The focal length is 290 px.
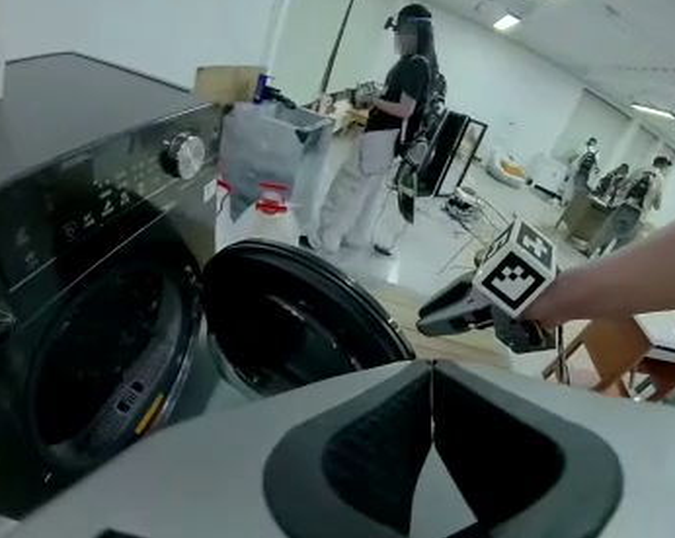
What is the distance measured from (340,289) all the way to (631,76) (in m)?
5.427

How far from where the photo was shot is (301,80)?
2673 mm

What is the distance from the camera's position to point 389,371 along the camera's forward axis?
0.338 ft

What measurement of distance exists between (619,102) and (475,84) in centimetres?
279.6

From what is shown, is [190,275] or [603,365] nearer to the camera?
[190,275]

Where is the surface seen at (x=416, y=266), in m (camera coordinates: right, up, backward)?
(0.576, 0.015, -2.130)

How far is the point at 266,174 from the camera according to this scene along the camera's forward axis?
1.650m

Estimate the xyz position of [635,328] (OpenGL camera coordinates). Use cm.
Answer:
(131.0, -33.9, -90.1)

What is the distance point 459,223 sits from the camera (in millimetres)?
2812

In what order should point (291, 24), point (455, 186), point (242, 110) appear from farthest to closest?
1. point (455, 186)
2. point (291, 24)
3. point (242, 110)

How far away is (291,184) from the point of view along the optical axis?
1630mm

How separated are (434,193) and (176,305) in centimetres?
294.0

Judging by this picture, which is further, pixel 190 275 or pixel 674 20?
pixel 674 20

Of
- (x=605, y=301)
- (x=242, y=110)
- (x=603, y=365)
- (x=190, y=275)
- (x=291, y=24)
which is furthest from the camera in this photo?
(x=291, y=24)

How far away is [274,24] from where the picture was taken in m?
1.533

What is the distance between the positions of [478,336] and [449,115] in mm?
2228

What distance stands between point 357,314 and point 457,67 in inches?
208.83

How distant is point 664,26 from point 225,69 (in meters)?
3.831

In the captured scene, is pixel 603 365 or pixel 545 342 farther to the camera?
pixel 603 365

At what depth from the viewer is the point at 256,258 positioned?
0.470m

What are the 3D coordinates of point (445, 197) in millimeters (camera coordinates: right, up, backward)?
(1255, 840, -3231)

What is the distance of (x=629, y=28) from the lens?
4.810ft

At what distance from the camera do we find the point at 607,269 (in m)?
0.231
